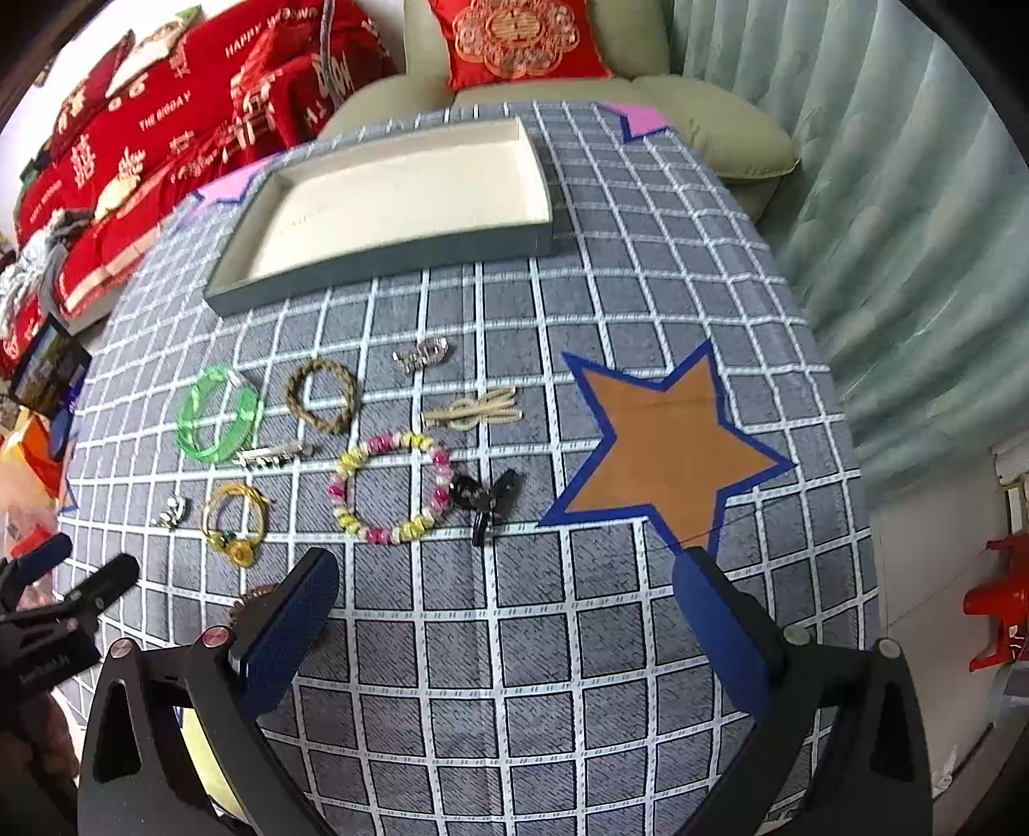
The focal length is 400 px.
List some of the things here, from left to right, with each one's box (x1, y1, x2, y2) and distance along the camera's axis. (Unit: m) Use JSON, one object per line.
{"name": "silver hair clip", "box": [150, 495, 189, 531], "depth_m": 0.210}
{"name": "green bracelet", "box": [176, 365, 264, 464], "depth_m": 0.232}
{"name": "yellow bracelet", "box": [200, 482, 271, 568], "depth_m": 0.193}
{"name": "white rectangular tray", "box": [205, 119, 552, 316], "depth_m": 0.299}
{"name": "silver hair clip", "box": [233, 441, 314, 469], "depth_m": 0.219}
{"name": "brown braided bracelet", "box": [286, 359, 356, 434], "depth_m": 0.235}
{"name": "silver hair clip", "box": [392, 337, 450, 374], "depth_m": 0.239}

